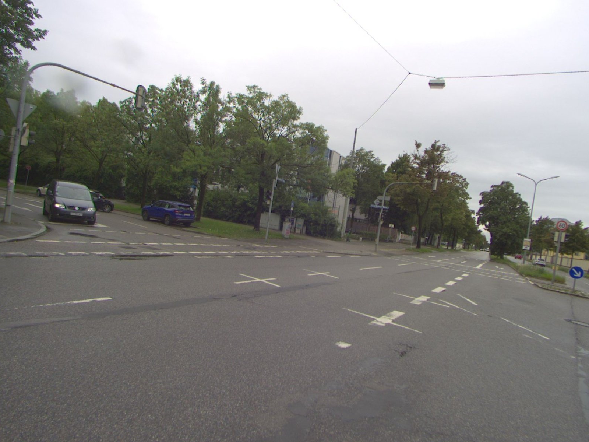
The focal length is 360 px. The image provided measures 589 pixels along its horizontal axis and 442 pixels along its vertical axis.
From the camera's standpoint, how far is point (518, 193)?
51919 mm

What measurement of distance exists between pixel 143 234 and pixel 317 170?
16.2m

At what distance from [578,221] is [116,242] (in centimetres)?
6721

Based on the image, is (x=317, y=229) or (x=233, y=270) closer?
(x=233, y=270)

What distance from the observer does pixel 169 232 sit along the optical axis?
64.7ft

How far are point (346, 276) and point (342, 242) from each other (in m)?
23.4

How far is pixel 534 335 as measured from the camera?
6.92 m

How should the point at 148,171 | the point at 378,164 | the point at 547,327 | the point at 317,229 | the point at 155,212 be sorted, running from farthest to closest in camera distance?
1. the point at 378,164
2. the point at 317,229
3. the point at 148,171
4. the point at 155,212
5. the point at 547,327

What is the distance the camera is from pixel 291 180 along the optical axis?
26.0 meters

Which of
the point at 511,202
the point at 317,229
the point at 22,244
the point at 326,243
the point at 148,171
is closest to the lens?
the point at 22,244

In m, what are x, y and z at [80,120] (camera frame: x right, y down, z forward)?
(-21.30, -9.58, 37.03)

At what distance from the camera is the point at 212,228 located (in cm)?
2642

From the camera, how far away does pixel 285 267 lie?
12.2 meters

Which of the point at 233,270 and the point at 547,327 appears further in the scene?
the point at 233,270

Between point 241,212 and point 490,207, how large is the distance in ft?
119

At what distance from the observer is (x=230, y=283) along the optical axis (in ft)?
26.5

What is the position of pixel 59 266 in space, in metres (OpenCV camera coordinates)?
(-4.78, 0.89, 7.49)

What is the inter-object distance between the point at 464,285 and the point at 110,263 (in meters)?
12.4

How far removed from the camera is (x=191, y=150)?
81.8ft

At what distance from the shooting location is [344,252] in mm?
23396

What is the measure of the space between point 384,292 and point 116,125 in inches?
1475

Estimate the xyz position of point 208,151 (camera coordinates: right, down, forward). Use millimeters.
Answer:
(-6591, -5067, 28137)
